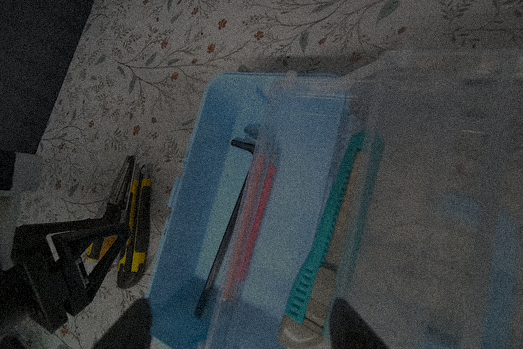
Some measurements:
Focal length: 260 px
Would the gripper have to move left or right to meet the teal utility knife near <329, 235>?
right
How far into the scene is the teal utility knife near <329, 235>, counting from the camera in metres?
0.191 m
